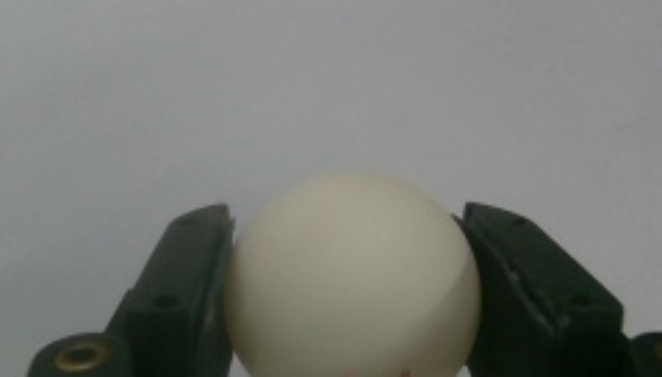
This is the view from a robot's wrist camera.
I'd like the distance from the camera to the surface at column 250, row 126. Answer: 8 in
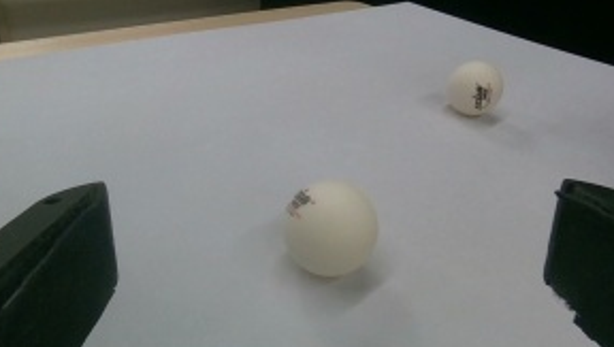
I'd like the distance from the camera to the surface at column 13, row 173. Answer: 9 in
